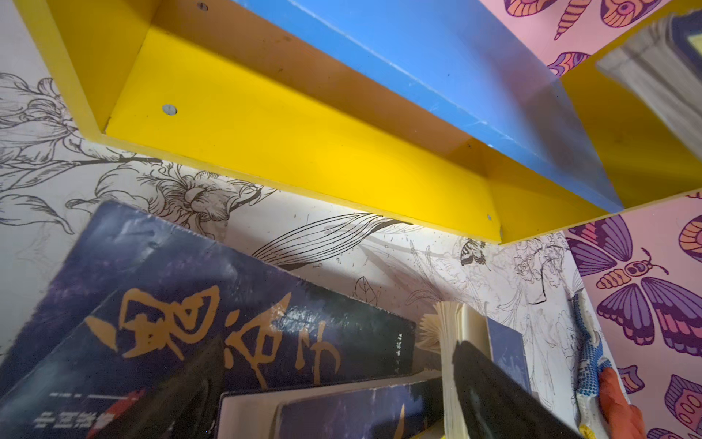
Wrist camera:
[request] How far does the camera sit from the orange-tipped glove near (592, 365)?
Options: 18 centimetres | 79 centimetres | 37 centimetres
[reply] 37 centimetres
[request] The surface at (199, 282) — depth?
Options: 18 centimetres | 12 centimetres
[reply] 12 centimetres
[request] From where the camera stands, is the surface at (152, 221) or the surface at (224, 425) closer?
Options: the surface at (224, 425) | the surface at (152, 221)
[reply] the surface at (224, 425)
